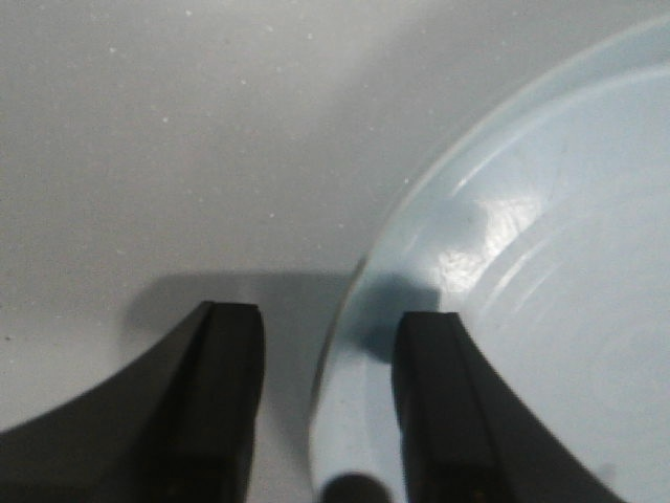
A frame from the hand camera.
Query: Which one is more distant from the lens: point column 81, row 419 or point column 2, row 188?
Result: point column 2, row 188
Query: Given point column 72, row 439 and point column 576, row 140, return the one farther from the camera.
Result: point column 576, row 140
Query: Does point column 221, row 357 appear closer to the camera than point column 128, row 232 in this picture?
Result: Yes
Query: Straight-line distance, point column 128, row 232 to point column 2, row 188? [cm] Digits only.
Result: 2.7
